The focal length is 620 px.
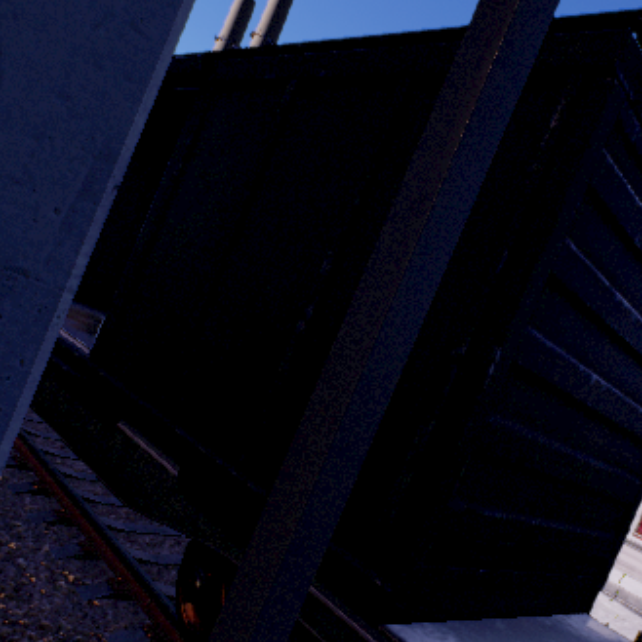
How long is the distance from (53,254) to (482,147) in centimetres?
134

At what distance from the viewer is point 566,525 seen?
4278 millimetres

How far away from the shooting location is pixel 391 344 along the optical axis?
6.55 ft

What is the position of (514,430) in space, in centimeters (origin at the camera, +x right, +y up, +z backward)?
(114, -64, -348)

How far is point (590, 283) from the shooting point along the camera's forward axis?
3610 millimetres

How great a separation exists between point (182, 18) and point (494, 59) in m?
0.95

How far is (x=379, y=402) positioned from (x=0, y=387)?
1.12 m

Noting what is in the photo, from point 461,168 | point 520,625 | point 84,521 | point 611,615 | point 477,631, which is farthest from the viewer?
point 611,615

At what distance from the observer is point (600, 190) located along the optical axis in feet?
11.2

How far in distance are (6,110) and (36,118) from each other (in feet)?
0.22

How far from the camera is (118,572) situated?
5840 millimetres

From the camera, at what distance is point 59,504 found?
7.02 meters

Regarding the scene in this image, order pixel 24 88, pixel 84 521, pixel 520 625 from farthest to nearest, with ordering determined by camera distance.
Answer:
1. pixel 84 521
2. pixel 520 625
3. pixel 24 88

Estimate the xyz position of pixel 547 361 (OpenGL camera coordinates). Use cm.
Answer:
(134, -25, -352)

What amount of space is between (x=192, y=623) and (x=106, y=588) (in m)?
1.09

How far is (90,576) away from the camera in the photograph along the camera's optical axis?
5788mm

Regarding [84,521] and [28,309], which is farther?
[84,521]

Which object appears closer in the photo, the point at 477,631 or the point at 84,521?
the point at 477,631

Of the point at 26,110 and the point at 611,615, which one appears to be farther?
the point at 611,615

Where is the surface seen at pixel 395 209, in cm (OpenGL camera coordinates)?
(26, 35, -209)

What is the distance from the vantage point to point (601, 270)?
3720 mm

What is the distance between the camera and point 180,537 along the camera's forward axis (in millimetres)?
7546

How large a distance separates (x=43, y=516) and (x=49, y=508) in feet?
1.16
